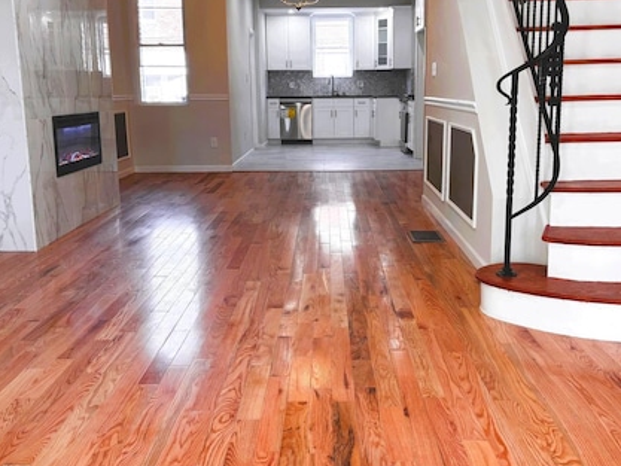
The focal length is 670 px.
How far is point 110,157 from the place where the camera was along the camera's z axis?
607 cm

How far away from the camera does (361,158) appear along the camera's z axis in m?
10.1

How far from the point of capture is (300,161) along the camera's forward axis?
32.2ft

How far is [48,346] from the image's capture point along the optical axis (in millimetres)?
2922

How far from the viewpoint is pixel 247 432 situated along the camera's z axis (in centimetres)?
216

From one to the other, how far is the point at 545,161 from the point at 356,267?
127cm

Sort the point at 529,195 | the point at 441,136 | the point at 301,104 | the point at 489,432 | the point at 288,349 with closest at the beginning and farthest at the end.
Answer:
the point at 489,432 < the point at 288,349 < the point at 529,195 < the point at 441,136 < the point at 301,104

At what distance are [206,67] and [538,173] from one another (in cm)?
616

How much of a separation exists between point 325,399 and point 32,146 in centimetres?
317

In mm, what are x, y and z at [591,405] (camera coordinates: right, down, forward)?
(961, 589, 2264)

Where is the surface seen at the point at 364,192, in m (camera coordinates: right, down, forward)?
(0.56, -0.42, 6.90)

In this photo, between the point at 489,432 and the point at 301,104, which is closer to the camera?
the point at 489,432

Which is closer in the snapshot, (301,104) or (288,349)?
(288,349)

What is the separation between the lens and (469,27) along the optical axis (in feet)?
14.2

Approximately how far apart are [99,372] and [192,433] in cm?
66

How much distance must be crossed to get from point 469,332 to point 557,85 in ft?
3.89

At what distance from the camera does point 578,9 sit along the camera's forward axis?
4200 mm

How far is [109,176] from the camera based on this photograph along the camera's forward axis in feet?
19.8

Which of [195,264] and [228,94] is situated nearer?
[195,264]

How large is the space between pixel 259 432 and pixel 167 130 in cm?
708

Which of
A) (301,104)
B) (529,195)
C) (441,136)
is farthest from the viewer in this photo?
(301,104)

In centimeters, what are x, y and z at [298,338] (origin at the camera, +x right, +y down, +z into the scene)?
(-5, 46, 295)

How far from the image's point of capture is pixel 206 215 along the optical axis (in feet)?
19.1
